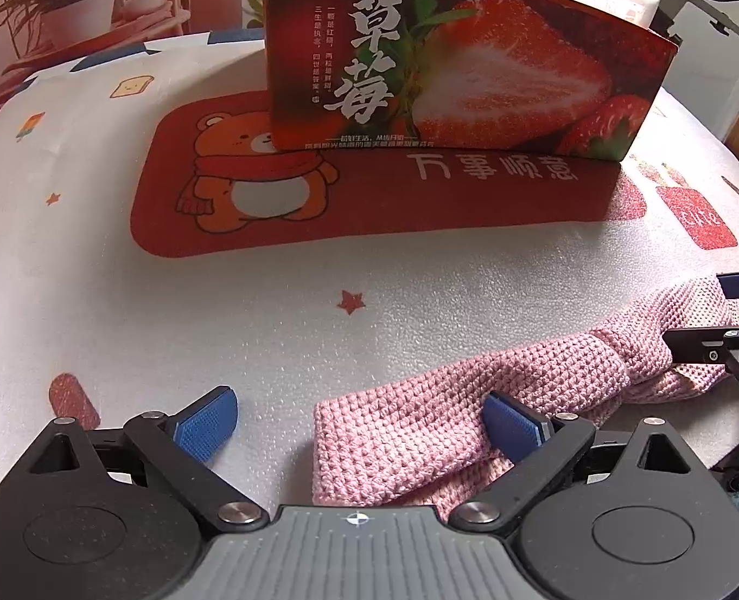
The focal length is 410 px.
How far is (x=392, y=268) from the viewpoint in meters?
0.206

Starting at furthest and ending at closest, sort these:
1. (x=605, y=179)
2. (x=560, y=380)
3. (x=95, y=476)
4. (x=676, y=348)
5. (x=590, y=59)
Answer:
(x=605, y=179), (x=590, y=59), (x=676, y=348), (x=560, y=380), (x=95, y=476)

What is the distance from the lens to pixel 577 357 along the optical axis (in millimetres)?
151

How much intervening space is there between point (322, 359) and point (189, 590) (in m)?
0.134

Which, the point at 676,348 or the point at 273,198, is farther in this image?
the point at 273,198

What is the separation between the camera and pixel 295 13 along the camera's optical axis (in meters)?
0.175

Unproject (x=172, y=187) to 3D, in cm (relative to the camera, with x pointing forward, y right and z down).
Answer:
(22.6, -12.3, -7.1)

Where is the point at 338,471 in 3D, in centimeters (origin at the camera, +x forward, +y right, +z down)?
(11.9, -1.0, 5.4)

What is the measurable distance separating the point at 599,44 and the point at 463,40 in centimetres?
10.6

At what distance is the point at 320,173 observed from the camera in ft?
0.798

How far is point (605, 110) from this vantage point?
0.255 metres

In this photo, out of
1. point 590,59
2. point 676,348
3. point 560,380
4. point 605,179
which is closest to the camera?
point 560,380

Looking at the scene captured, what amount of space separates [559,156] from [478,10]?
5.97 inches

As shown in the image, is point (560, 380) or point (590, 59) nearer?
point (560, 380)

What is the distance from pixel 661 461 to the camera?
2.94 inches

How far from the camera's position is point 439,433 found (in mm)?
135

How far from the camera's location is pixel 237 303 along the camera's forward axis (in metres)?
0.185

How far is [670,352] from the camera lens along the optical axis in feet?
0.543

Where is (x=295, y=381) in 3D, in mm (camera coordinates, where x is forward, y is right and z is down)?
(166, -31, 34)

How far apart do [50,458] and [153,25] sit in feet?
2.681

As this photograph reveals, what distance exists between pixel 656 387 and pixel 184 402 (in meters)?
0.217

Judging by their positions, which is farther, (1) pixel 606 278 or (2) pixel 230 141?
(2) pixel 230 141

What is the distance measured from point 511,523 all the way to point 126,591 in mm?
62
